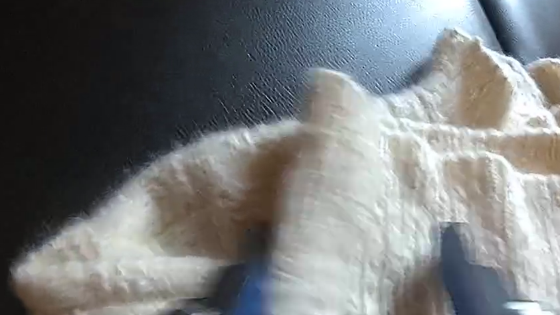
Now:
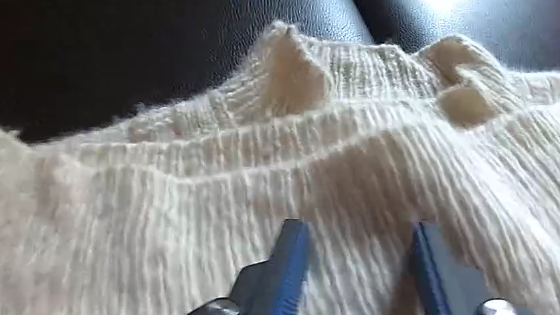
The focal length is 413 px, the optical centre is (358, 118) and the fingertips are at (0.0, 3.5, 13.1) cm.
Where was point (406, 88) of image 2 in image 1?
[529, 100]
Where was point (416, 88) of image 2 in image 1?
[534, 100]
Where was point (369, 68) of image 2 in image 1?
[509, 78]
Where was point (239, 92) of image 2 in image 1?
[442, 94]
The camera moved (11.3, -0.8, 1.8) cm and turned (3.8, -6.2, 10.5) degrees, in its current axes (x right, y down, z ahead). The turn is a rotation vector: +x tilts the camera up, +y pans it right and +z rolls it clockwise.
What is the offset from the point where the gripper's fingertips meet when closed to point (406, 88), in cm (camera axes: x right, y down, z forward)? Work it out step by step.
Match in image 1: (529, 100)
Lens distortion: too large to triangulate
Depth by eye: about 21.5 cm
Right of the camera = (x - centre x) * depth / focal length = (406 - 358) * 21.5 / 413 = 2.5 cm
Down from the camera = (y - centre y) * depth / focal length = (88 - 118) * 21.5 / 413 = -1.6 cm
Offset = (right, down, depth) - fingertips = (2.5, -1.6, 21.5) - (0.0, 3.5, 13.1) = (2.5, -5.1, 8.4) cm
If I closed now, would that point be between the fingertips? no
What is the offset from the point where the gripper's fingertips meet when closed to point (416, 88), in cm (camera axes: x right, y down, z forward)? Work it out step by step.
Match in image 1: (534, 100)
Lens distortion: too large to triangulate
Depth by eye: about 21.7 cm
Right of the camera = (x - centre x) * depth / focal length = (416 - 358) * 21.7 / 413 = 3.0 cm
Down from the camera = (y - centre y) * depth / focal length = (88 - 118) * 21.7 / 413 = -1.6 cm
Offset = (right, down, depth) - fingertips = (3.0, -1.6, 21.7) - (0.0, 3.5, 13.1) = (3.0, -5.1, 8.6) cm
If I closed now, would that point be between the fingertips? no
